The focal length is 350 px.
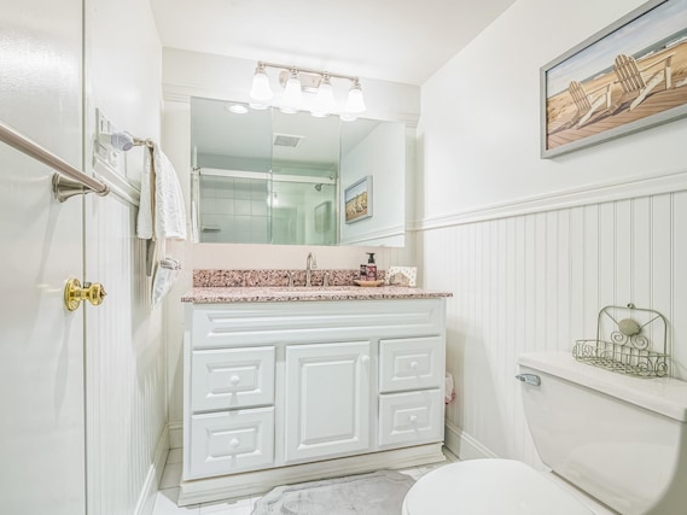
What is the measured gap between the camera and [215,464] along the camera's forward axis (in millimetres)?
1438

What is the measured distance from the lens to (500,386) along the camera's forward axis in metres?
1.64

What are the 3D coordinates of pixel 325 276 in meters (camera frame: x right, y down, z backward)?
(-0.11, 0.12, -2.11)

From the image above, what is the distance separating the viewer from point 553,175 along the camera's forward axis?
1.40 meters

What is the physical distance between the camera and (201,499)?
57.7 inches

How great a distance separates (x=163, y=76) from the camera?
185 centimetres

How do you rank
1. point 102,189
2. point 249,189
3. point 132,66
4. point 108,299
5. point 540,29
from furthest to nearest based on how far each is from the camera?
1. point 249,189
2. point 540,29
3. point 132,66
4. point 108,299
5. point 102,189

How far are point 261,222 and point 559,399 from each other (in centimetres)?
156

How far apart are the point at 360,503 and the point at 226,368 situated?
789 mm

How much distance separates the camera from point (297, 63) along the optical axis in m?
1.98

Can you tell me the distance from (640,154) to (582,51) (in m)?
0.45

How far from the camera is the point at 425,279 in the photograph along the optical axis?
2224mm

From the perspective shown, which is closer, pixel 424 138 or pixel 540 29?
pixel 540 29

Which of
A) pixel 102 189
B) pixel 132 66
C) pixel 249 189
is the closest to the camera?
pixel 102 189

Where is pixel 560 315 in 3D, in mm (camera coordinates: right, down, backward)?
(813, 218, -1360)

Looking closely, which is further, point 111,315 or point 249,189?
point 249,189

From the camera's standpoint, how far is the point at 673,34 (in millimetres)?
1016

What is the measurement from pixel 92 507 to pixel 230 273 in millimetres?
1237

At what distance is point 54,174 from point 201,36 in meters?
1.49

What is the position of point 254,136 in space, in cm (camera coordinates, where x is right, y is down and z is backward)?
(-51, -69, -198)

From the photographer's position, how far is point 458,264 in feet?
6.33

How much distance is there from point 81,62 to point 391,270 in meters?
1.75
